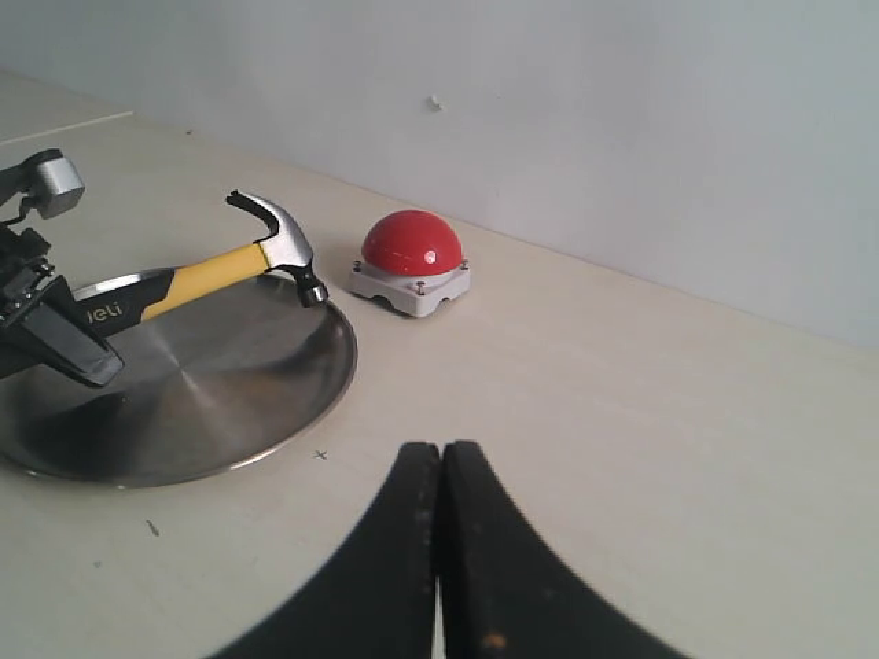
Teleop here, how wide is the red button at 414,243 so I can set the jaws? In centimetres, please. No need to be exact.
Maybe 8 centimetres.
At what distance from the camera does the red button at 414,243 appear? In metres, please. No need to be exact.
Around 0.58 metres.
